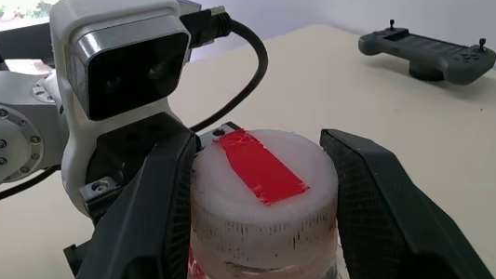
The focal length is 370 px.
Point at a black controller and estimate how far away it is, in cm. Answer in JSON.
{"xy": [435, 59], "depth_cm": 52.2}
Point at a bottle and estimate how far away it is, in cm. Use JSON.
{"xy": [266, 273], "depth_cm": 8.3}
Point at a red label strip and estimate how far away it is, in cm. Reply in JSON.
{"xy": [266, 176], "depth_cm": 8.5}
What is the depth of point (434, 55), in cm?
53.0
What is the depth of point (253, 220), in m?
0.077
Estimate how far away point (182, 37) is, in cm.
13.6
